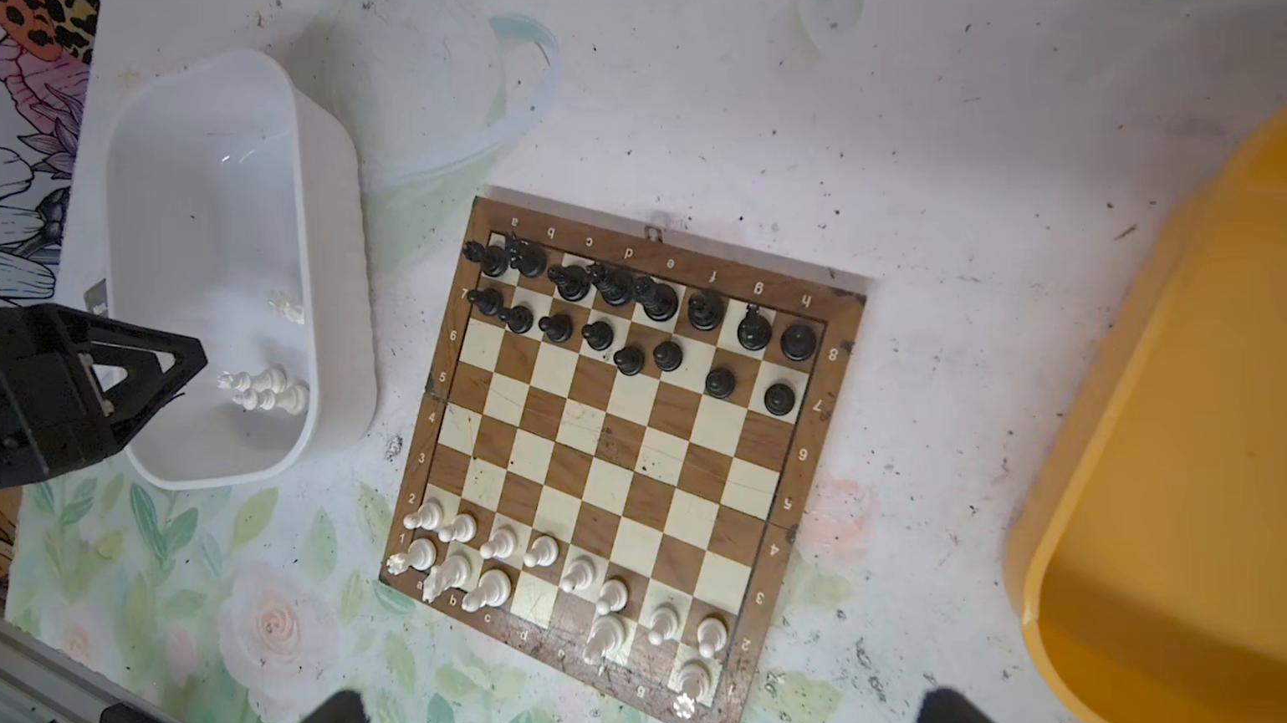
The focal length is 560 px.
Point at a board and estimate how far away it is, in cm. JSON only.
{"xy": [666, 481], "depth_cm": 31.4}
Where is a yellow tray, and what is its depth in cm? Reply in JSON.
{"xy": [1235, 550], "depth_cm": 25.4}
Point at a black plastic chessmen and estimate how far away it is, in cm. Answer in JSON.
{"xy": [778, 397], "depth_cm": 29.4}
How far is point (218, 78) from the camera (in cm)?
35.8
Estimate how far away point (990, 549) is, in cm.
28.4
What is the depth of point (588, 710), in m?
0.342
